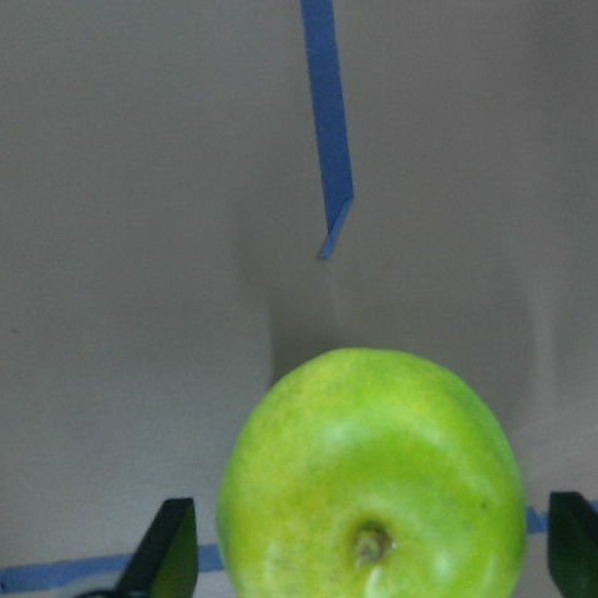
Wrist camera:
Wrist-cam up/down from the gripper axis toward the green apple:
Up.
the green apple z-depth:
0.137 m.
